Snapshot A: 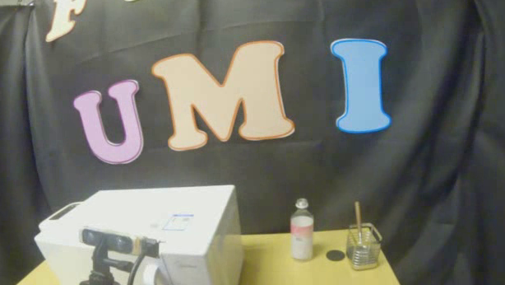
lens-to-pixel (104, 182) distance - 82.9 cm
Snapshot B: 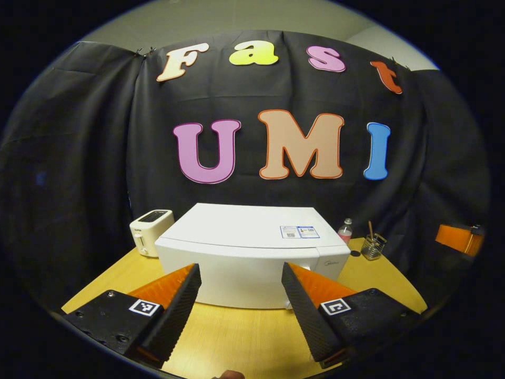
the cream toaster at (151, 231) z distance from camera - 49.8 cm
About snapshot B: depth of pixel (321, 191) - 67.7 cm
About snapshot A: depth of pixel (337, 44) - 64.1 cm
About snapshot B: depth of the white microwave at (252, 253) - 26.6 cm
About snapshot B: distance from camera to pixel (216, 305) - 32.4 cm
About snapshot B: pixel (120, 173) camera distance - 66.7 cm
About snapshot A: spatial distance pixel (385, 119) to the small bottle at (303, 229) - 41.5 cm
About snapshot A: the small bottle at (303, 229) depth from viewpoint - 62.5 cm
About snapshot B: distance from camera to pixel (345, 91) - 58.6 cm
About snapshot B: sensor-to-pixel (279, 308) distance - 30.5 cm
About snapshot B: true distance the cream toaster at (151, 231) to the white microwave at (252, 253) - 42.7 cm
